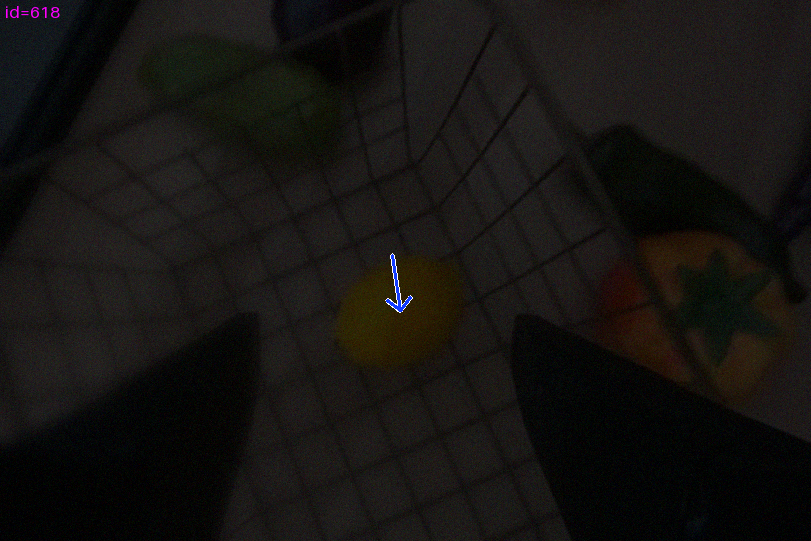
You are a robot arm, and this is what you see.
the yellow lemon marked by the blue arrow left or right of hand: right
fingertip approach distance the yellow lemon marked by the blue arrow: 141 millimetres
